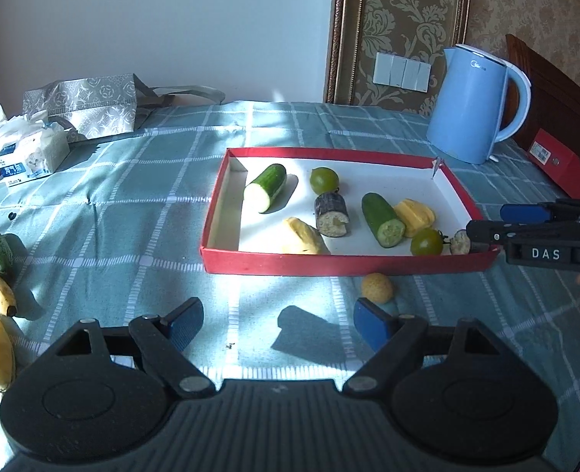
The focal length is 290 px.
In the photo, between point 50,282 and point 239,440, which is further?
point 50,282

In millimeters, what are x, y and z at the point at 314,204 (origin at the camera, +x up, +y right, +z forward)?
(34, 27, 305)

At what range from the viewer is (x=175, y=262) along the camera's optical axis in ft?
0.85

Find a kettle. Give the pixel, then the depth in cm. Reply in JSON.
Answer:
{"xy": [472, 103], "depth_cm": 42.7}

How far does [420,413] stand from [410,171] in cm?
40.0

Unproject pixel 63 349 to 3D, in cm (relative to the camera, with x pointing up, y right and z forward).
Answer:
(-3.6, -7.0, 6.3)

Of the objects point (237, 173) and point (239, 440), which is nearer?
point (239, 440)

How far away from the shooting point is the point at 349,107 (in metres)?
0.64

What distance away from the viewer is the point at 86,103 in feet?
1.34

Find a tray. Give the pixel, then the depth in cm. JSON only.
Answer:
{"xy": [348, 261], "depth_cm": 24.5}

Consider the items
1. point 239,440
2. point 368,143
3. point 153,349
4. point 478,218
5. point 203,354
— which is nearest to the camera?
point 239,440

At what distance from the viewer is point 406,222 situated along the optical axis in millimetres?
302

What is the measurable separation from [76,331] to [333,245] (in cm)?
24.7

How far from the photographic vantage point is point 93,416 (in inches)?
1.59

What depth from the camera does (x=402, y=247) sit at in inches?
11.58

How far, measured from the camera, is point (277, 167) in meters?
0.34

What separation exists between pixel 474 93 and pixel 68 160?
2.551ft

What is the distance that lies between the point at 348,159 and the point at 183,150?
0.852 feet

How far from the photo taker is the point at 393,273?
0.864 ft
